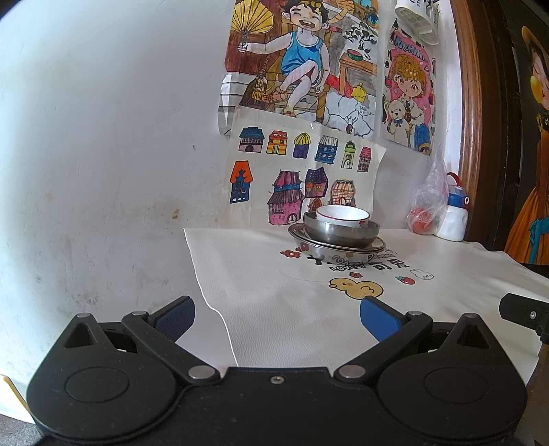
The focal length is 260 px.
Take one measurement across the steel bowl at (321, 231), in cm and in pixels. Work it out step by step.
Actual size ~ 11.6 cm
Edge pixels: (304, 225), (377, 236)
Apparent size = sqrt((377 - 304)**2 + (236 - 225)**2) = 74 px
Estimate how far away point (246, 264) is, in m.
0.34
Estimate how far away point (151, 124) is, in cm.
36.6
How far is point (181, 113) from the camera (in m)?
0.38
